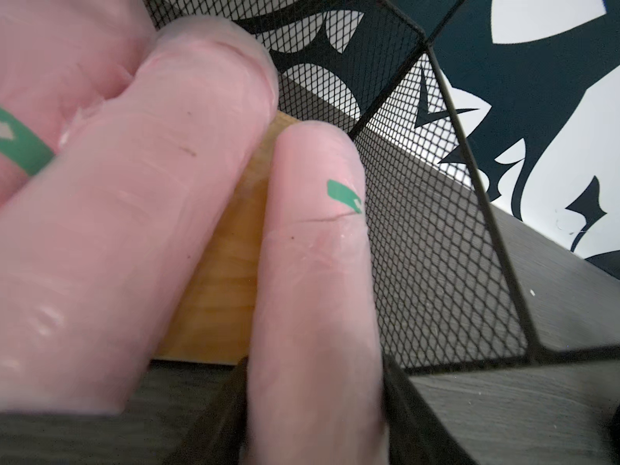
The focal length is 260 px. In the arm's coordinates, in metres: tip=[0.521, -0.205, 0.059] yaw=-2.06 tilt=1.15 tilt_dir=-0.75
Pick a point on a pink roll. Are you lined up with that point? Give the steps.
Pink roll: at (58, 291)
Going straight down, the gripper lands at: (312, 370)
Offset right in the image ≈ -0.073 m
Offset up in the image ≈ 0.008 m
Image right, in the arm's axes = (cos(yaw), sin(yaw)) = (cos(-2.06), sin(-2.06)) = (-0.470, -0.883)
Image up, in the arm's axes = (-sin(yaw), cos(yaw)) = (0.883, -0.470)
Move = offset right · image right + offset up · image up = -0.073 · (-0.470, -0.883) + 0.008 · (0.883, -0.470) = (0.041, 0.061) m
New position = tip + move = (0.521, -0.205) + (0.041, 0.061) = (0.562, -0.144) m
Distance to move = √(0.041² + 0.061²) = 0.073 m
Lined up (within 0.02 m)? 0.073 ≥ 0.02, so no
